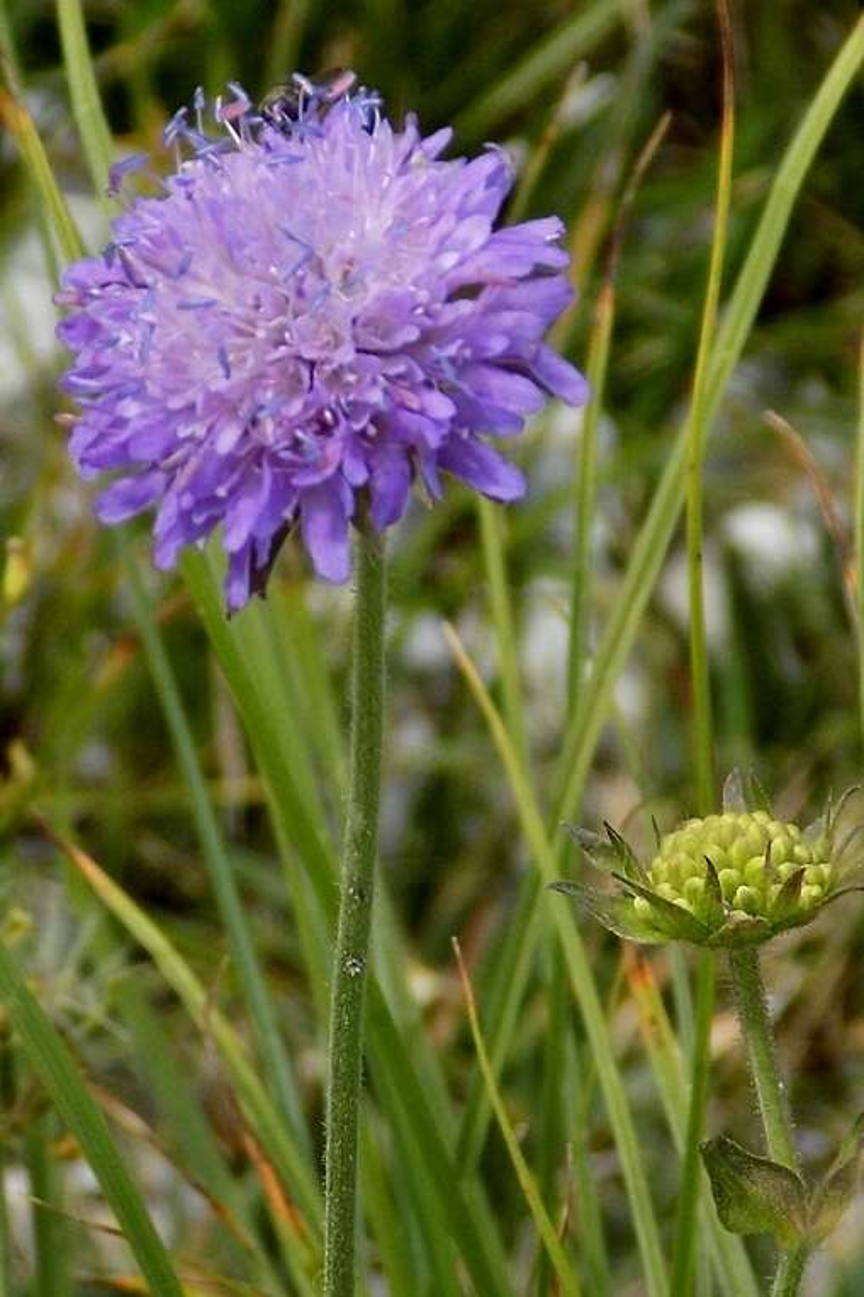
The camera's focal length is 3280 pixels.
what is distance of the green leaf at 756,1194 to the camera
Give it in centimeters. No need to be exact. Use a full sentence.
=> Seen from the camera, the green leaf at 756,1194 lies at a depth of 20 centimeters.
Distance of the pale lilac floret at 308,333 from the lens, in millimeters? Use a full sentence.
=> The distance between the lens and the pale lilac floret at 308,333 is 191 millimeters.
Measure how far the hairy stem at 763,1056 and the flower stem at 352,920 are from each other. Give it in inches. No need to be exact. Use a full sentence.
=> As the crow flies, the hairy stem at 763,1056 to the flower stem at 352,920 is 1 inch.
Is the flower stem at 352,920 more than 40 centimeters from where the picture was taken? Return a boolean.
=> False
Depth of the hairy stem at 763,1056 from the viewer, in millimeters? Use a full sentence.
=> The camera sees the hairy stem at 763,1056 at a depth of 200 millimeters.
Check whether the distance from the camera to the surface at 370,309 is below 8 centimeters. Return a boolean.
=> False
